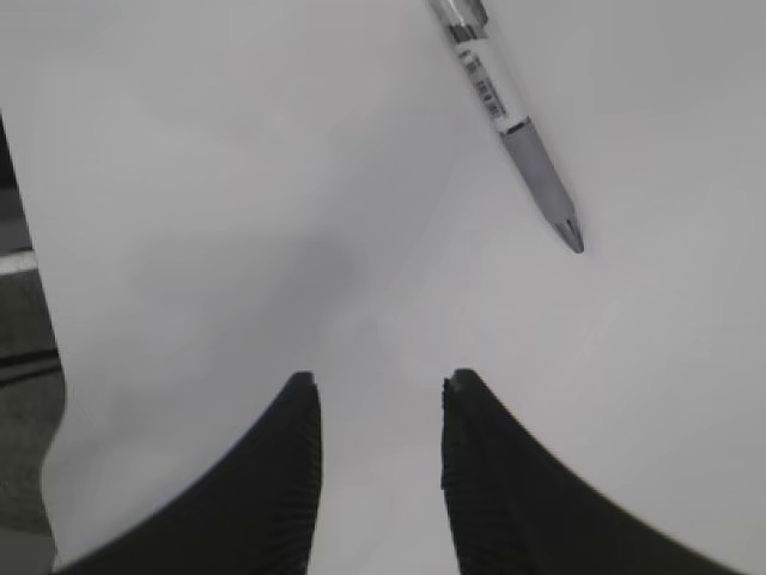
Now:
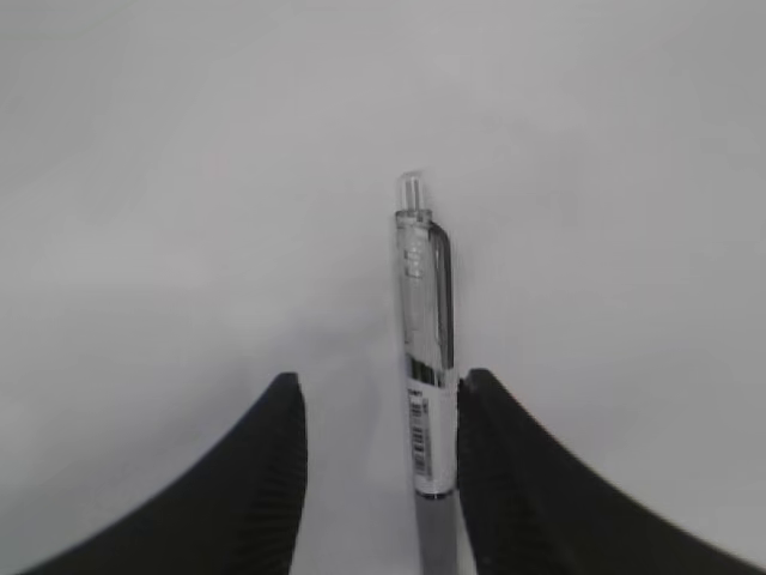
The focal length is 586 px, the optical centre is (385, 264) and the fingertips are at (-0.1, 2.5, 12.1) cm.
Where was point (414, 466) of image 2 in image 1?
[489, 113]
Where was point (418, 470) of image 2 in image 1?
[493, 114]
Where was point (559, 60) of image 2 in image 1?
out of view
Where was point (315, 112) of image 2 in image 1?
out of view
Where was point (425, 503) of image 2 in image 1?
[509, 138]
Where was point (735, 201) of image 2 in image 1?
out of view
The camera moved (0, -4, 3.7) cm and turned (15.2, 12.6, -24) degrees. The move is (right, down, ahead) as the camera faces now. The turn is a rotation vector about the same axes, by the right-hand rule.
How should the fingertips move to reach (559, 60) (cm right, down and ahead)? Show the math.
In image 1: out of view, so can't triangulate
Depth ≈ 18.4 cm
Right of the camera = (x − centre x) × depth / focal length = (559 − 385) × 18.4 / 586 = 5.5 cm
Down from the camera = (y − centre y) × depth / focal length = (60 − 264) × 18.4 / 586 = -6.4 cm
Offset = (right, down, depth) − fingertips = (5.5, -6.4, 18.4) − (-0.1, 2.5, 12.1) = (5.6, -8.9, 6.3) cm
Between the fingers? no
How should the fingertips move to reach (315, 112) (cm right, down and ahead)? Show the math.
In image 1: out of view, so can't triangulate
Depth ≈ 18.2 cm
Right of the camera = (x − centre x) × depth / focal length = (315 − 385) × 18.2 / 586 = -2.2 cm
Down from the camera = (y − centre y) × depth / focal length = (112 − 264) × 18.2 / 586 = -4.7 cm
Offset = (right, down, depth) − fingertips = (-2.2, -4.7, 18.2) − (-0.1, 2.5, 12.1) = (-2.1, -7.2, 6.1) cm
Between the fingers? no
